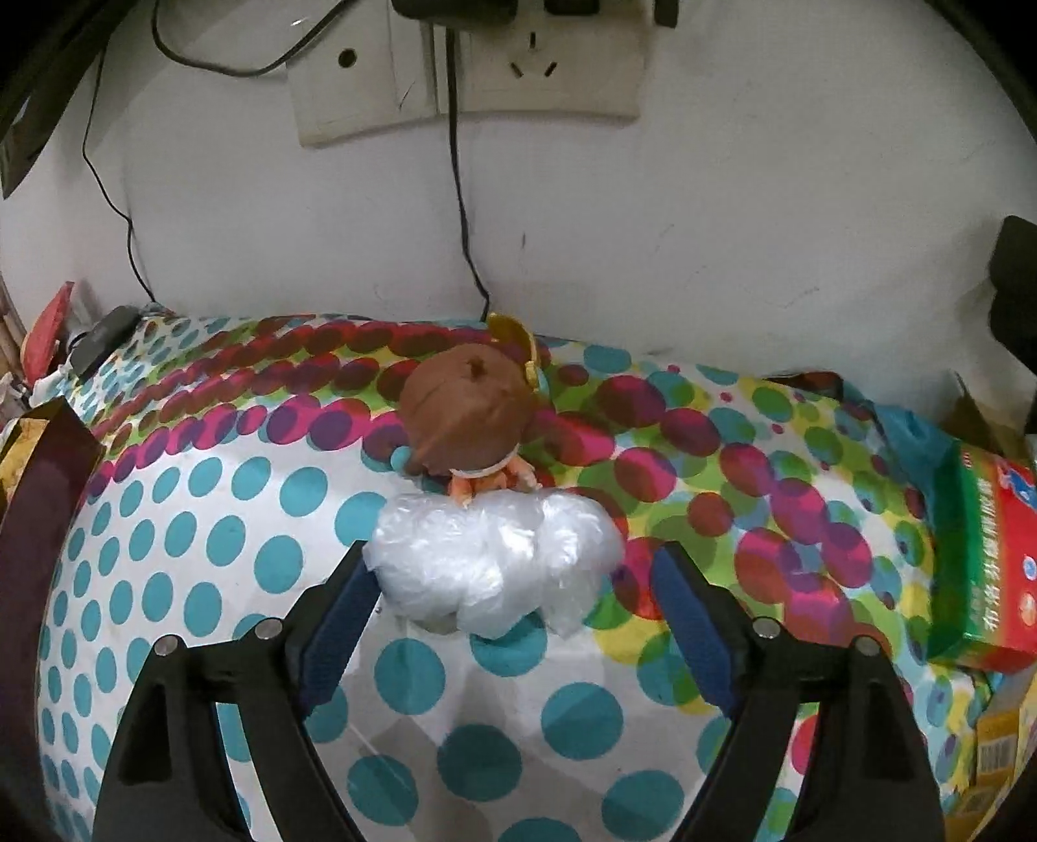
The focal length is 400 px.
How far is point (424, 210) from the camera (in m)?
0.173
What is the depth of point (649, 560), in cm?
12.7
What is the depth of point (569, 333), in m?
0.211
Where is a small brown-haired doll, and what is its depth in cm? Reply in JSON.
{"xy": [467, 415], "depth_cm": 10.1}
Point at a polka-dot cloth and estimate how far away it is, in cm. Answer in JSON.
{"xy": [214, 551], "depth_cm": 13.2}
